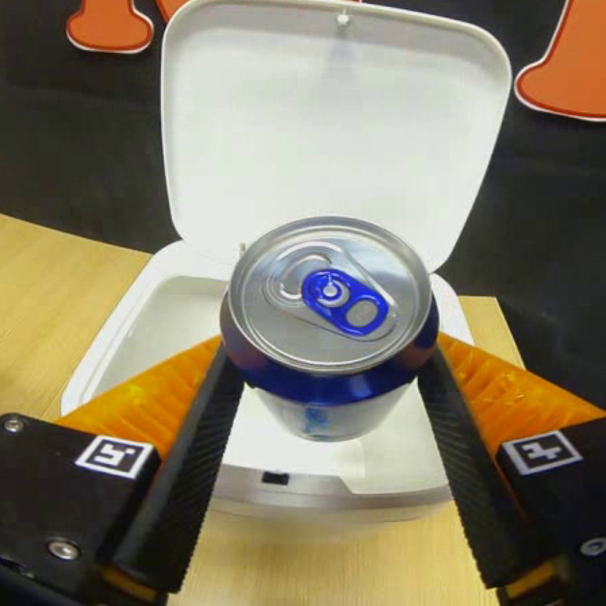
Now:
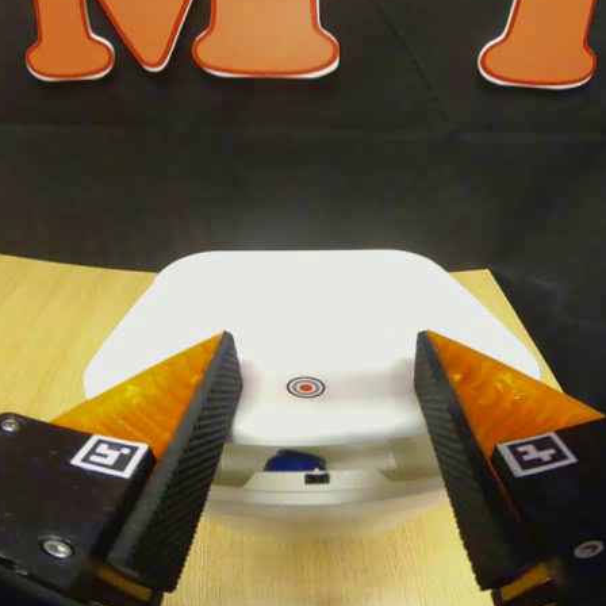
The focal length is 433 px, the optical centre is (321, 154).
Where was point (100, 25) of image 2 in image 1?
[144, 1]
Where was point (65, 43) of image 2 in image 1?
[107, 16]
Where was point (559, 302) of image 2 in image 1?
[559, 339]
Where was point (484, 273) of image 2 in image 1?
[491, 301]
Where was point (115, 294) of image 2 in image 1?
[118, 271]
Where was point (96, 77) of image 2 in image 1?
[133, 52]
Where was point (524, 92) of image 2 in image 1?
[557, 120]
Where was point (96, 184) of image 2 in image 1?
[117, 159]
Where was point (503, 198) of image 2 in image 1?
[521, 225]
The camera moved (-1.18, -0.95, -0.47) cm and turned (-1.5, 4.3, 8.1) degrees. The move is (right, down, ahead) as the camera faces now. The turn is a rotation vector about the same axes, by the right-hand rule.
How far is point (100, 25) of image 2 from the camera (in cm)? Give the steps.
In image 1: (144, 1)
Lens distortion: too large to triangulate
Depth: about 37.1 cm
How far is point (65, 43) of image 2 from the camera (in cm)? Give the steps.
In image 1: (107, 16)
Lens distortion: too large to triangulate
Depth: about 37.8 cm
